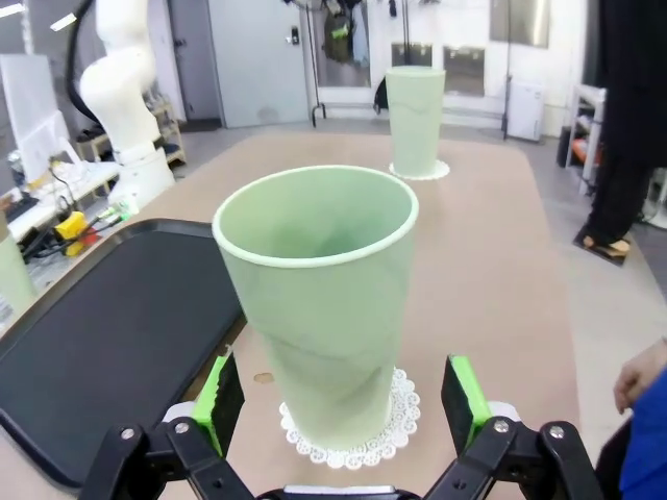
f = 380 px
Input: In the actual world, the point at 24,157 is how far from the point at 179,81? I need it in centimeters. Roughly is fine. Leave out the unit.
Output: 437
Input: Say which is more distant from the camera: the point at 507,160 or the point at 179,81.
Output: point at 179,81
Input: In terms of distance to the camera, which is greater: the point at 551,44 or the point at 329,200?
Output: point at 551,44
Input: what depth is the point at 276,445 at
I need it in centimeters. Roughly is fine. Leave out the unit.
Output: 23
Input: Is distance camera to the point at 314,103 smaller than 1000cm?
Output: Yes.
